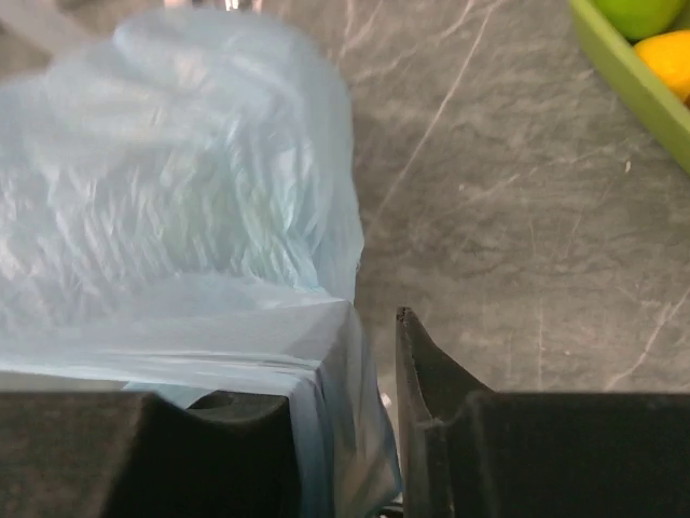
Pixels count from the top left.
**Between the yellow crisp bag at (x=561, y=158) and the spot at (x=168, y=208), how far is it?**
No yellow crisp bag in view

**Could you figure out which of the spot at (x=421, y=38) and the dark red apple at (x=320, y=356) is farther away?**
Not in frame

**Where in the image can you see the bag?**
(x=140, y=194)

